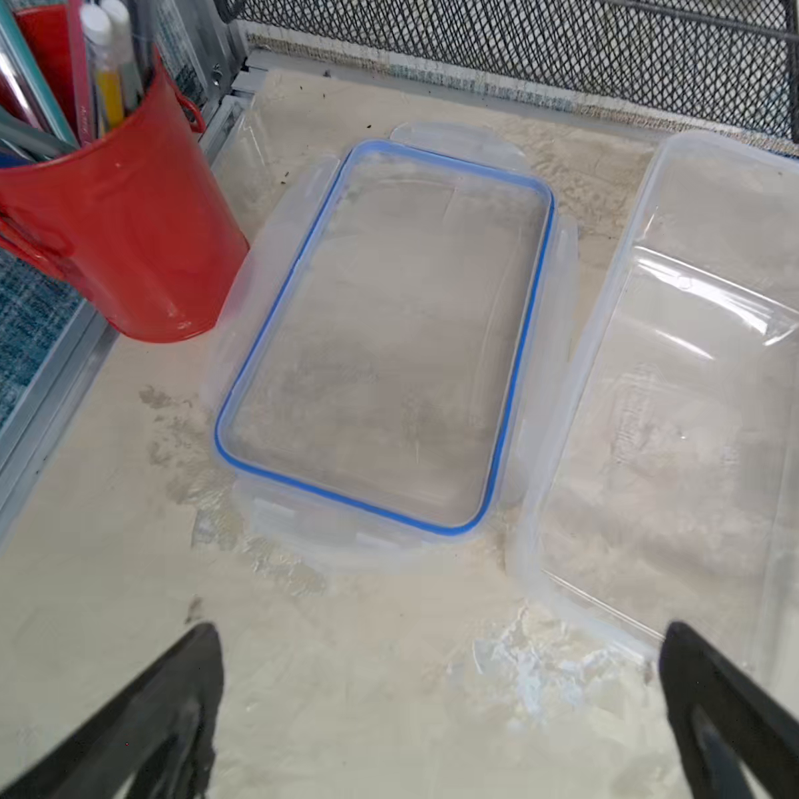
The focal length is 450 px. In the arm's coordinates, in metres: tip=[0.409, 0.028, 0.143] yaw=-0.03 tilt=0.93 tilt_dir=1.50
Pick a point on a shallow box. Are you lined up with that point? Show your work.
Shallow box: at (760, 415)
Where the gripper would land if lowered vertically: (430, 632)
Offset right in the image ~ 0.189 m
Offset up in the image ~ 0.103 m
Image right, in the arm's axes = (cos(yaw), sin(yaw)) = (cos(-0.03), sin(-0.03)) = (1.000, -0.030)
Image up, in the arm's axes = (-sin(yaw), cos(yaw)) = (0.030, 1.000)
Move = offset right * image right + offset up * image up = 0.189 * (1.000, -0.030) + 0.103 * (0.030, 1.000) = (0.192, 0.097) m
New position = tip + move = (0.409, 0.028) + (0.192, 0.097) = (0.601, 0.125) m
Length of the move = sqrt(0.192**2 + 0.097**2) = 0.215 m
Lined up (within 0.02 m)? 0.215 >= 0.02, so no
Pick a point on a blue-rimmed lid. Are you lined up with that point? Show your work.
Blue-rimmed lid: at (391, 331)
Where the gripper would land if lowered vertically: (430, 632)
Offset right in the image ~ -0.025 m
Offset up in the image ~ 0.152 m
Image right, in the arm's axes = (cos(yaw), sin(yaw)) = (cos(-0.03), sin(-0.03)) = (1.000, -0.030)
Image up, in the arm's axes = (-sin(yaw), cos(yaw)) = (0.030, 1.000)
Move = offset right * image right + offset up * image up = -0.025 * (1.000, -0.030) + 0.152 * (0.030, 1.000) = (-0.020, 0.153) m
New position = tip + move = (0.409, 0.028) + (-0.020, 0.153) = (0.389, 0.181) m
Length of the move = sqrt((-0.020)**2 + 0.153**2) = 0.154 m
Lined up (within 0.02 m)? 0.154 >= 0.02, so no
